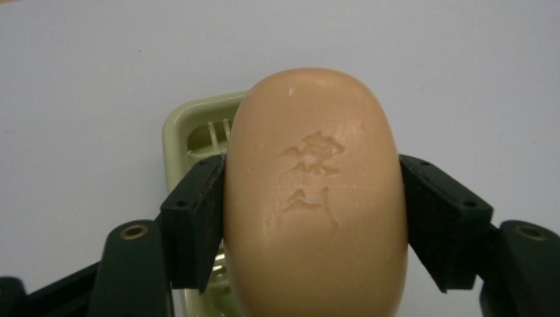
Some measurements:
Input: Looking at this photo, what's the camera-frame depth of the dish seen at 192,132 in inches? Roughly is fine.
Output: 6 inches
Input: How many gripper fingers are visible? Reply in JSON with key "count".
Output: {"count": 2}
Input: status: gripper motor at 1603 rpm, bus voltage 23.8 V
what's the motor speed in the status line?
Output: The gripper motor is at 1603 rpm.
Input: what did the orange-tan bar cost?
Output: Can't tell from the photo.
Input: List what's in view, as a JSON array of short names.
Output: ["bar of soap", "soap dish", "gripper fingers", "white surface"]
